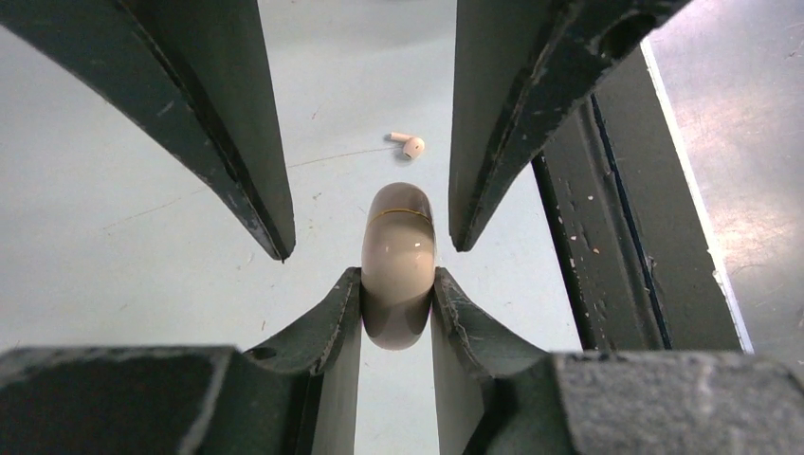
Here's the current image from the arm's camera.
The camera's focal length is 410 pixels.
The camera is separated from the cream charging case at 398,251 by 116 millimetres.
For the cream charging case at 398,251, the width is 22 millimetres.
